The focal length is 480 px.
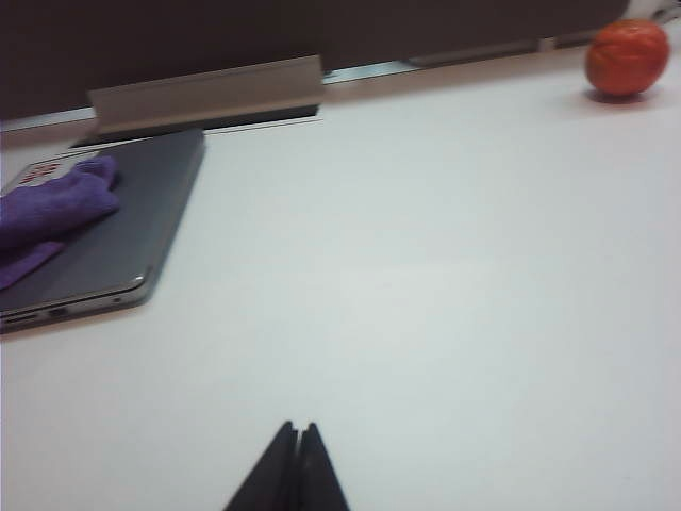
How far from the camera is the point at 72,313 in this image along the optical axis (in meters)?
0.36

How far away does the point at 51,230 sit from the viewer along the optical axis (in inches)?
16.38

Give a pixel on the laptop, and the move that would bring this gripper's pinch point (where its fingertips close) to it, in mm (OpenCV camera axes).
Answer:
(116, 245), offset (-180, -44, 304)

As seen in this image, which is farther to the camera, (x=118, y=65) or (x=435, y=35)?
(x=118, y=65)

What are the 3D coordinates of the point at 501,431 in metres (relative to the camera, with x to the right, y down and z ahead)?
(0.074, 0.084, 0.231)

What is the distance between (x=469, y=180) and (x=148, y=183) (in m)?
0.32

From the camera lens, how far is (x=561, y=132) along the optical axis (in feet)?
1.58

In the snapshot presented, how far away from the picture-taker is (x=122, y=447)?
0.849ft

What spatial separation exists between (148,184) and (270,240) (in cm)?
17.3

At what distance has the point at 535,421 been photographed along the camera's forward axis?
23.2 cm

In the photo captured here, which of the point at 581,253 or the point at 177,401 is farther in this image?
the point at 581,253

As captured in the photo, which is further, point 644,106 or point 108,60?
point 108,60

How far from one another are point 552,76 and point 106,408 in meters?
0.61

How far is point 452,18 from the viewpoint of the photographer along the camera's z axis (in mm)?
682

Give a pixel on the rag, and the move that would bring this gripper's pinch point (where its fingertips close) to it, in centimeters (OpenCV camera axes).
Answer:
(49,212), offset (-24.2, -7.2, 31.5)

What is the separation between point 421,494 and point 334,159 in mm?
377

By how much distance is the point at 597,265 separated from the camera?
0.32 m

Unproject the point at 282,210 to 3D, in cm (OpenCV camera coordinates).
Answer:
(-5.9, -4.1, 44.9)

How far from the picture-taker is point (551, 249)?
336 millimetres
